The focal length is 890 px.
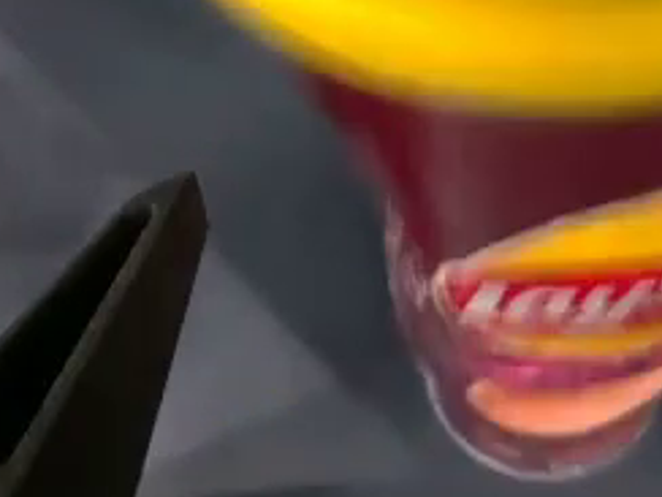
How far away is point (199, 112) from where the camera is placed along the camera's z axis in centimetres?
29.4

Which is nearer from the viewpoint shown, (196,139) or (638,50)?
(638,50)

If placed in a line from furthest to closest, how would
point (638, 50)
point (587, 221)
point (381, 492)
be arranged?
point (381, 492) → point (587, 221) → point (638, 50)

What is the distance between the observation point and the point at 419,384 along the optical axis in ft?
0.80

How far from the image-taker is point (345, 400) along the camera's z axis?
24.6 cm

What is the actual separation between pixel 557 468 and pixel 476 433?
0.095ft

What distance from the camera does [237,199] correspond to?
0.28 m

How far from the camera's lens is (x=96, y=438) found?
92mm

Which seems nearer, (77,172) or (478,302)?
(478,302)

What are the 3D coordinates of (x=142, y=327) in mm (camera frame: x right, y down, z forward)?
(-20, 9, 103)

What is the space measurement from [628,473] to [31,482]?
0.18 meters

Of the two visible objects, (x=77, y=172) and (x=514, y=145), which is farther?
(x=77, y=172)

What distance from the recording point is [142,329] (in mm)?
103

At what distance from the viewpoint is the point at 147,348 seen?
0.10 metres

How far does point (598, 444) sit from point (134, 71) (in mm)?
197

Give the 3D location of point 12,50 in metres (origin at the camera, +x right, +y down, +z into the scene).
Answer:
(-0.106, -0.067, 0.321)

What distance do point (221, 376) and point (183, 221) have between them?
0.15 meters

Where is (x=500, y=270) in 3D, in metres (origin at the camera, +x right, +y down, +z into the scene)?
(0.014, 0.002, 0.073)

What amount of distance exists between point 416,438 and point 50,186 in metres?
0.14

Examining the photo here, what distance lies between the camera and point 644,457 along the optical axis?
0.22 m

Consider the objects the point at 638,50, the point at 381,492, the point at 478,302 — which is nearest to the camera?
the point at 638,50

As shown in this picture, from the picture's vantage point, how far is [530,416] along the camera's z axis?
5.88 inches

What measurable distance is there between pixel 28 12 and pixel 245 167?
0.10 m
